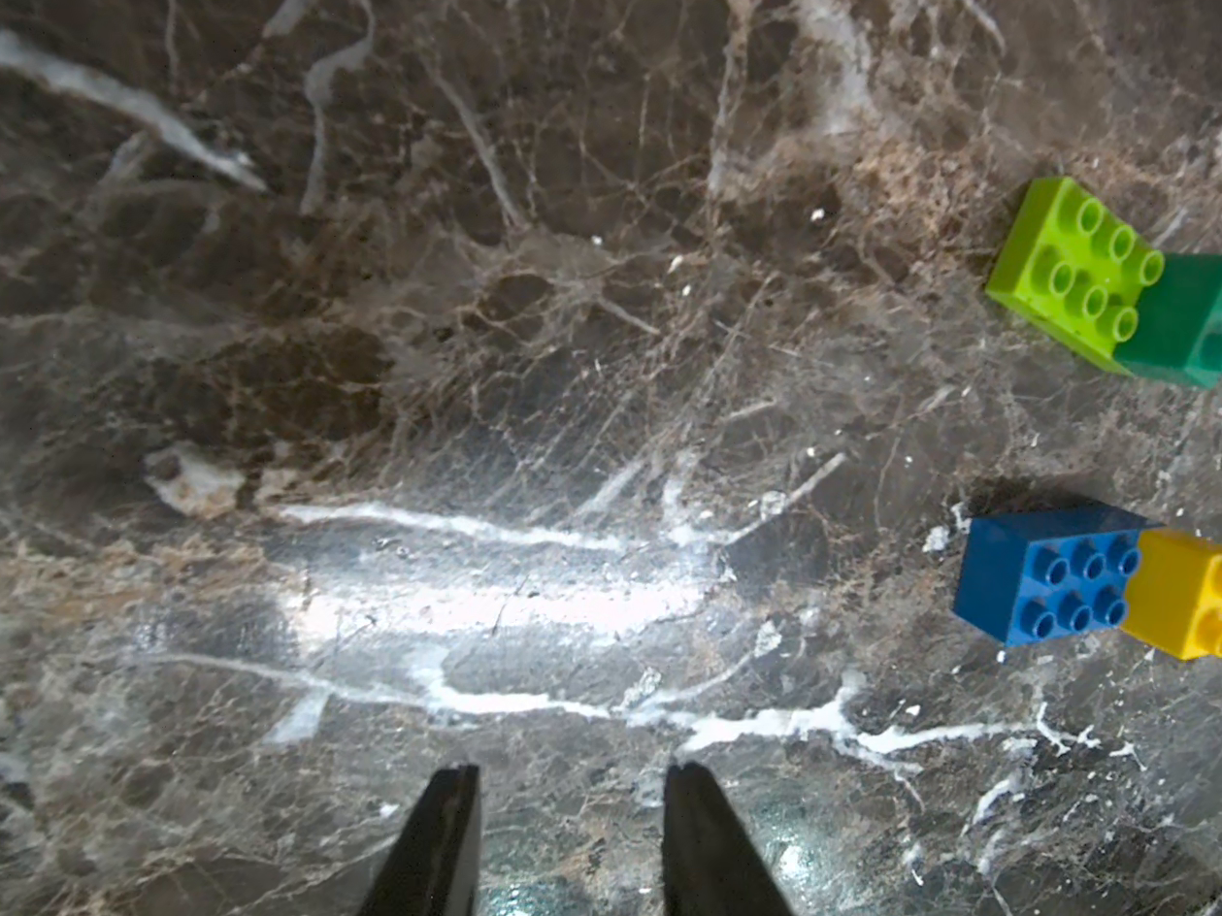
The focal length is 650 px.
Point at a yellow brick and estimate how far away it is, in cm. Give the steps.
Pixel: (1182, 591)
Opposite edges: (1168, 654), (1204, 539)
Size in pixels = sqrt((1204 - 1168)^2 + (654 - 539)^2) = 121 px
Actual size: about 3.4 cm
Depth = focal length * actual size / size in pixels = 650 * 3.4 / 121 = 18.3 cm
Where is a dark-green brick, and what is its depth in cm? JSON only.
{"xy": [1190, 319], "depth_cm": 17.9}
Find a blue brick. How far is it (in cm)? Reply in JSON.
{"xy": [1046, 576], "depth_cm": 18.7}
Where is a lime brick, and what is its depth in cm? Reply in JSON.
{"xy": [1073, 269], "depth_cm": 17.9}
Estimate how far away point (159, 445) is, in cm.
12.5
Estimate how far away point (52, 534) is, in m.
0.123
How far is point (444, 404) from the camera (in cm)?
14.1
